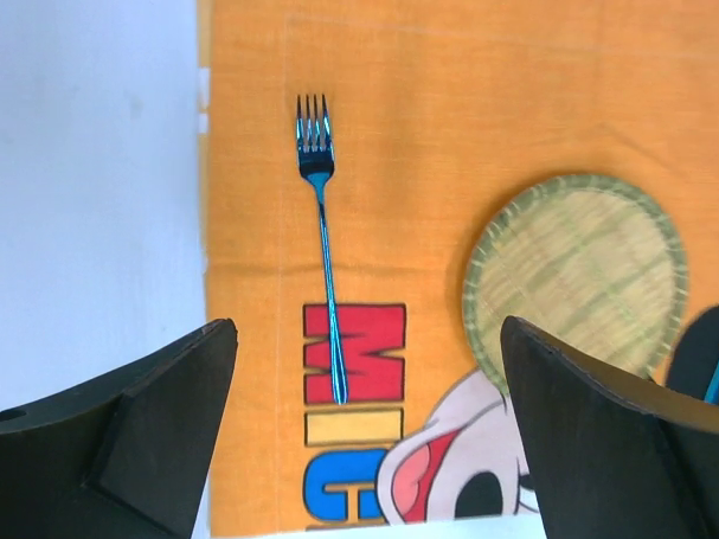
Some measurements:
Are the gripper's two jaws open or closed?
Open, with a wide gap
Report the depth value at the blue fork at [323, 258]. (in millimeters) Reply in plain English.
323 mm, roughly.
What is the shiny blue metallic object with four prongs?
It is a fork.
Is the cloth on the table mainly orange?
Yes, the cloth is mainly orange.
